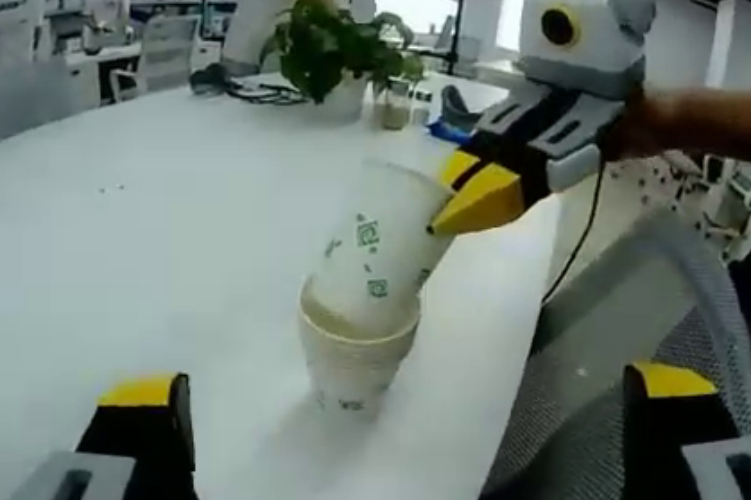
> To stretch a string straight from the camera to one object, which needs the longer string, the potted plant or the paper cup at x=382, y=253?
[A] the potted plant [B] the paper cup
[A] the potted plant
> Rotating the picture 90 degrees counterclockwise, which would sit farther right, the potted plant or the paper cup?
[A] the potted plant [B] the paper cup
[B] the paper cup
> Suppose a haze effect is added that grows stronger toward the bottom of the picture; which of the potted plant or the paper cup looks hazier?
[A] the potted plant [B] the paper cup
[B] the paper cup
